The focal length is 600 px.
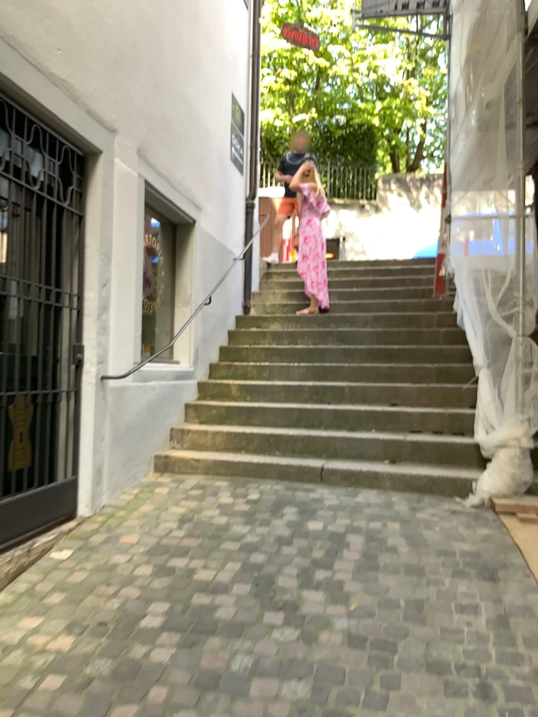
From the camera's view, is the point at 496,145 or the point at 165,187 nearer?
the point at 496,145

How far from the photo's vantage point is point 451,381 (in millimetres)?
4949

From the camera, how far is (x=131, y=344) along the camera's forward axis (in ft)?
13.5

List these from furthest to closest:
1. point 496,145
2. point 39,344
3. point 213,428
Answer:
point 213,428, point 496,145, point 39,344

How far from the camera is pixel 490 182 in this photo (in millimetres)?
3770

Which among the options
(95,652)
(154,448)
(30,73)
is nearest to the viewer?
(95,652)

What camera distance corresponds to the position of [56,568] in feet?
9.32

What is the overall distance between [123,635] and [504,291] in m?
3.03

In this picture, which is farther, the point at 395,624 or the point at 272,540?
the point at 272,540

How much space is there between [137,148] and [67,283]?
1.19 m

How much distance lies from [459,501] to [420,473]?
460 millimetres

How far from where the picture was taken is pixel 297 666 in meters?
2.09

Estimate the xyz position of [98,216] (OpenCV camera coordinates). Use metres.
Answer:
(-1.01, -0.83, 3.54)

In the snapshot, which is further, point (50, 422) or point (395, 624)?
point (50, 422)

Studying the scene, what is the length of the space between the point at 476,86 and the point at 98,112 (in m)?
2.38

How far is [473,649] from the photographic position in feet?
7.08

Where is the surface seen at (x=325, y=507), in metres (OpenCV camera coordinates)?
(0.32, 0.89, 3.55)

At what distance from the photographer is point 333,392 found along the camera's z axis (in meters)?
4.98

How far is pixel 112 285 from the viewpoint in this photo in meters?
3.70

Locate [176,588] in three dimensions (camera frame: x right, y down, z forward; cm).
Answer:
(-41, 101, 263)

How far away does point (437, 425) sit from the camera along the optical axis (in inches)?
176

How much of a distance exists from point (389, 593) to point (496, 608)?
1.39 ft

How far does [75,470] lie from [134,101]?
95.0 inches
